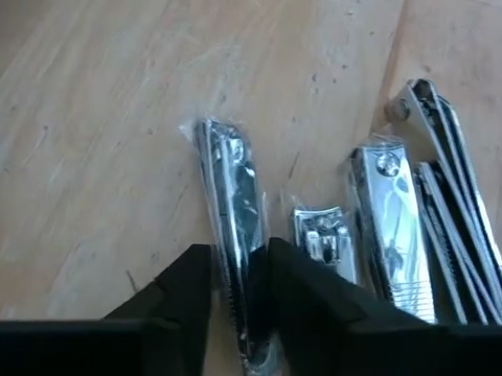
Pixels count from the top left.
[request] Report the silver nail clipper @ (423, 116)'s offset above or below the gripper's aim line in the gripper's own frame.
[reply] up 42 mm
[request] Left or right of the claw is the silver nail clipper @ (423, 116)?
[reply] right
